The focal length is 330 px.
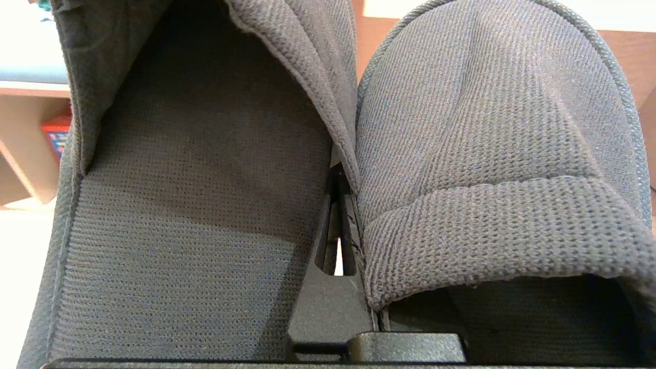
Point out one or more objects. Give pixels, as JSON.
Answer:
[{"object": "slippers", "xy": [476, 153]}]

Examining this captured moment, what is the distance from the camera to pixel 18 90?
717 mm

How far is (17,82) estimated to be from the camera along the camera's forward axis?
0.709 metres

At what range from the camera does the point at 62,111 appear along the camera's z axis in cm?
91.0
